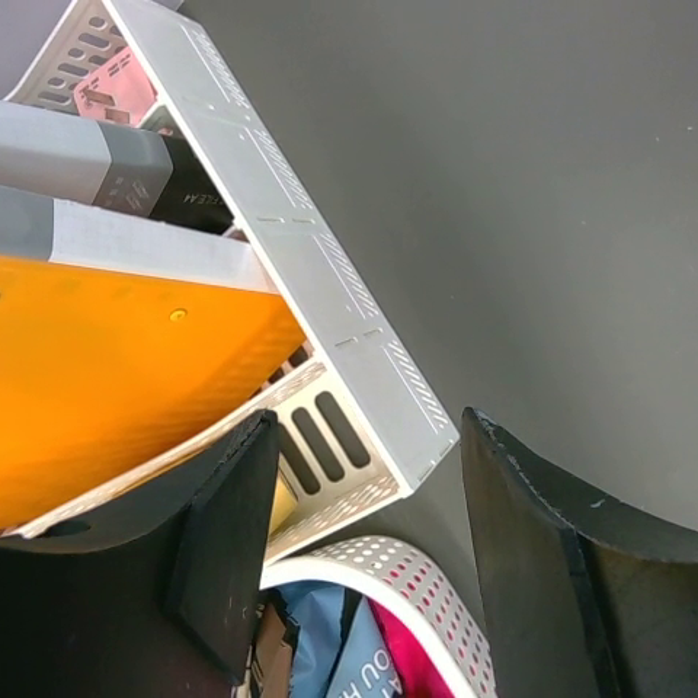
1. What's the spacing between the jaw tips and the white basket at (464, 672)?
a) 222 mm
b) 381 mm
a
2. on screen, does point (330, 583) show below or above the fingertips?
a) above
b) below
b
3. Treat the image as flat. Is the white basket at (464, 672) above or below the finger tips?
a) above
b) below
b
